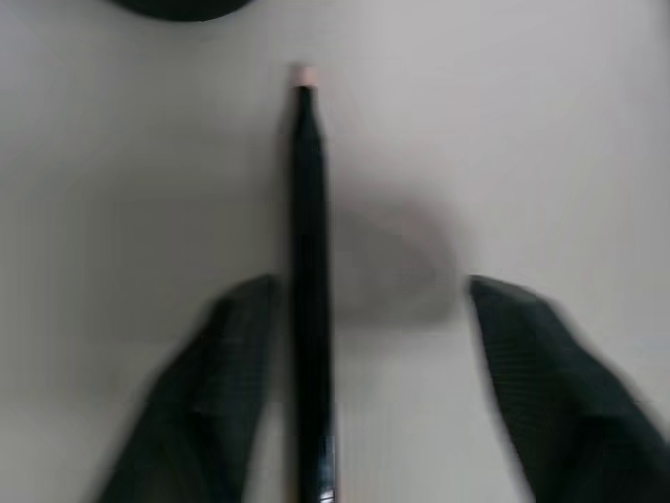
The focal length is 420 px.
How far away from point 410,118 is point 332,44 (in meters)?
0.027

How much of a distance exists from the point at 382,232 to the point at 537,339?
0.147 feet

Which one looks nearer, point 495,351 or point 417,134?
point 495,351

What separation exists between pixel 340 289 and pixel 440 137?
4.8 cm

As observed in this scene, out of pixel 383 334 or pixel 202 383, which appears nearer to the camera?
pixel 202 383

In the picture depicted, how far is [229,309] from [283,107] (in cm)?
5.0

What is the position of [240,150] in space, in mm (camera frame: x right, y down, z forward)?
(-23, -25, 100)

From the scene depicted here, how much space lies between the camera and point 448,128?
0.109 meters

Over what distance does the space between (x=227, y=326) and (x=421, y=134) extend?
69mm

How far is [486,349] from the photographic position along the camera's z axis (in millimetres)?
88

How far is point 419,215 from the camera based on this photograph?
0.349 ft

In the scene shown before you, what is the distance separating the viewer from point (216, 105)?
0.326 feet

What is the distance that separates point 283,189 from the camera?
10.0cm

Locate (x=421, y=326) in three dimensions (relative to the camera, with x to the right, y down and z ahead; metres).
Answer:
(0.021, 0.018, 0.103)

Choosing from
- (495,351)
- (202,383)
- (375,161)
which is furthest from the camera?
(375,161)

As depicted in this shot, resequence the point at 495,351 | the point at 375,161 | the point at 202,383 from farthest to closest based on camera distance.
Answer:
the point at 375,161 > the point at 495,351 > the point at 202,383

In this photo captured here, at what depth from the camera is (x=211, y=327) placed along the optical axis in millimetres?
75

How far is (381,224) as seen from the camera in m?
0.104

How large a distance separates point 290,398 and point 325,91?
0.077m

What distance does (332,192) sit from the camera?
0.103 meters

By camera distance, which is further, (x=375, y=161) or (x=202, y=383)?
(x=375, y=161)

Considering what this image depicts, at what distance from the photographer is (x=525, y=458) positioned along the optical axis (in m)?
0.075

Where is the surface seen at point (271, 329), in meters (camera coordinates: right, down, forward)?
(-0.015, 0.018, 0.099)
